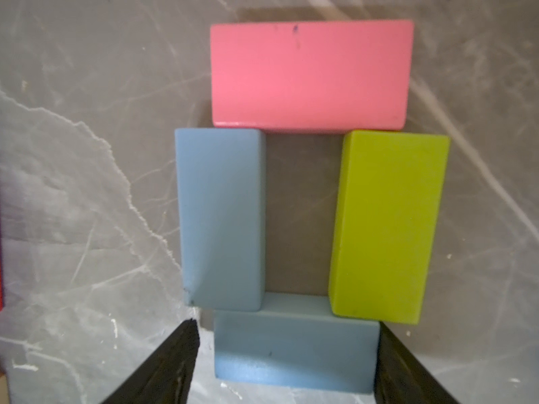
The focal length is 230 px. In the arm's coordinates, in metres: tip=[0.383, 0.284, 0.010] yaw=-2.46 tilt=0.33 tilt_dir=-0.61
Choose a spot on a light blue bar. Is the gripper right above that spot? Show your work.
Light blue bar: pixel (296, 349)
Where the gripper would land: (277, 333)
Offset right in the picture ≈ 0.007 m
Offset up in the picture ≈ 0.001 m
Picture right, in the arm's axes = (cos(yaw), sin(yaw)) = (cos(-2.46), sin(-2.46)) = (-0.777, -0.630)
Picture up, in the arm's axes = (-sin(yaw), cos(yaw)) = (0.630, -0.777)
Move = offset right × picture right + offset up × picture up = 0.007 × (-0.777, -0.630) + 0.001 × (0.630, -0.777) = (-0.005, -0.005) m
Goal = tip + move = (0.383, 0.284) + (-0.005, -0.005) = (0.378, 0.279) m
Length of the move = √((-0.005)² + (-0.005)²) = 0.007 m
Lined up (within 0.02 m)? 0.007 < 0.02, so yes
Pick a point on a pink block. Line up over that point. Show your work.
Pink block: pixel (310, 74)
Where the gripper would land: (277, 333)
Offset right in the picture ≈ 0.010 m
Offset up in the picture ≈ 0.090 m
Picture right, in the arm's axes = (cos(yaw), sin(yaw)) = (cos(-2.46), sin(-2.46)) = (-0.777, -0.630)
Picture up, in the arm's axes = (-sin(yaw), cos(yaw)) = (0.630, -0.777)
Move = offset right × picture right + offset up × picture up = 0.010 × (-0.777, -0.630) + 0.090 × (0.630, -0.777) = (0.049, -0.076) m
Goal = tip + move = (0.383, 0.284) + (0.049, -0.076) = (0.432, 0.208) m
Length of the move = √(0.049² + (-0.076)²) = 0.090 m
Lined up already (within 0.02 m)? 0.090 ≥ 0.02, so no
